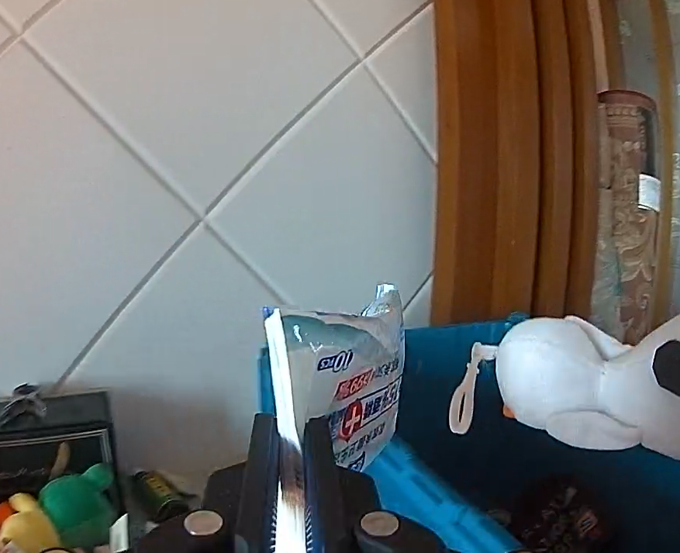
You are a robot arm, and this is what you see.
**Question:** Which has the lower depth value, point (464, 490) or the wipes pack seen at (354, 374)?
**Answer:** wipes pack seen at (354, 374)

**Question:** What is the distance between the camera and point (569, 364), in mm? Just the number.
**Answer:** 171

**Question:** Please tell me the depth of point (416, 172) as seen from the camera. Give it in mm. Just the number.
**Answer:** 928

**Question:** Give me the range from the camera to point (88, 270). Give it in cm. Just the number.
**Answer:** 63.0

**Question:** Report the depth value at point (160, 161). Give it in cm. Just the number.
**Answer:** 66.8

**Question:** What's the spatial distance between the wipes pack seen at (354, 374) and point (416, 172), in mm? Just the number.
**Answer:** 841

